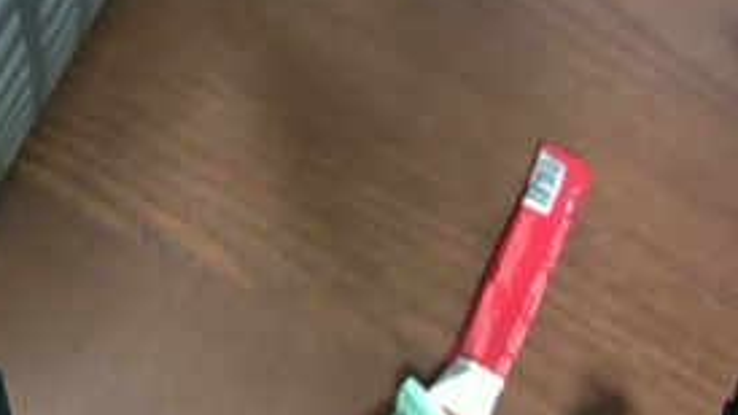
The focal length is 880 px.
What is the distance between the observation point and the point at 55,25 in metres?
0.314

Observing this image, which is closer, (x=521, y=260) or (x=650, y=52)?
(x=521, y=260)

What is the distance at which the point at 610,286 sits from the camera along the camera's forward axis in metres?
0.457

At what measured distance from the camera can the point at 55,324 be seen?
15.60 inches

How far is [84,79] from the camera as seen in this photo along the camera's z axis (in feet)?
1.384

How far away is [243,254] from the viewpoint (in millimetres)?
421

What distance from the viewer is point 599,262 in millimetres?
458

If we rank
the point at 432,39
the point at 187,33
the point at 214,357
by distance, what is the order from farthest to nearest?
1. the point at 432,39
2. the point at 187,33
3. the point at 214,357

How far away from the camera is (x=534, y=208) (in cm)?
44.8

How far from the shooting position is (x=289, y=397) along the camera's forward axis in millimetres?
411

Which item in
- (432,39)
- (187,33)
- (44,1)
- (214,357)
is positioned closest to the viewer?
(44,1)

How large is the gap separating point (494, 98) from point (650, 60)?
0.100 meters

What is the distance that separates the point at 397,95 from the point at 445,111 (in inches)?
1.06

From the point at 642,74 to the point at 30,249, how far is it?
1.096ft

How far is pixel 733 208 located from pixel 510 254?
13.8 cm

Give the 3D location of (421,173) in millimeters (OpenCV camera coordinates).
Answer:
(27, -18, 448)

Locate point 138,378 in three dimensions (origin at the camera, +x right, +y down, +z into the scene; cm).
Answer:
(-10.3, 7.5, 39.9)

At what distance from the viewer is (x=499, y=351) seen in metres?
0.427

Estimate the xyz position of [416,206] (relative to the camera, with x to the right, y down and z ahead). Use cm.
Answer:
(2.4, -0.2, 44.4)

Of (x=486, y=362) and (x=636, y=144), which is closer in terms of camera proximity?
(x=486, y=362)

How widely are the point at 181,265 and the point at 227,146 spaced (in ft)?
0.202

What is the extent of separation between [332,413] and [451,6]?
221mm
